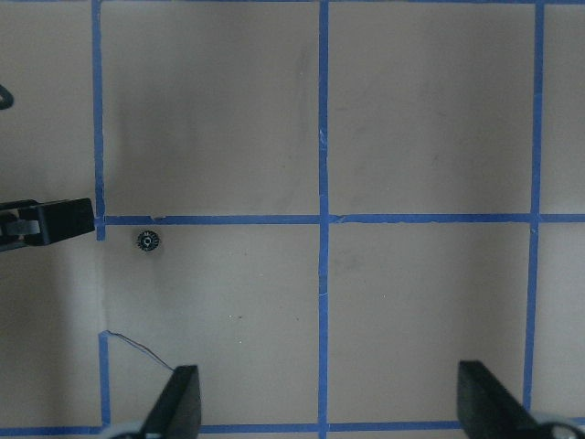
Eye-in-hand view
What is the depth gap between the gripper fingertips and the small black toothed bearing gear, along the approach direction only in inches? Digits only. 12.1
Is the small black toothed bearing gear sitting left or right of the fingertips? left
